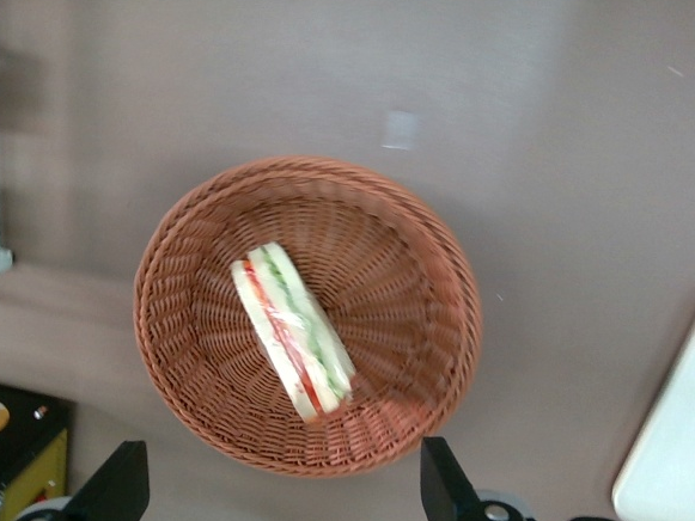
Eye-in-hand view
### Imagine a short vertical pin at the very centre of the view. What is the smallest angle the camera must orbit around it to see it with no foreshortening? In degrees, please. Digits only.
75

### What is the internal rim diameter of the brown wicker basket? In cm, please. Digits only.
27.4

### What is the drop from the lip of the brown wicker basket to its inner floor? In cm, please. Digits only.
4.5

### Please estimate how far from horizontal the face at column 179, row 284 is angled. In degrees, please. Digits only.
62

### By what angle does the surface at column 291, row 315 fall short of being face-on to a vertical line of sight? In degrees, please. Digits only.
48

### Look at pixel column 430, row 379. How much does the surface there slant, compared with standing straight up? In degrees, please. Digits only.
30

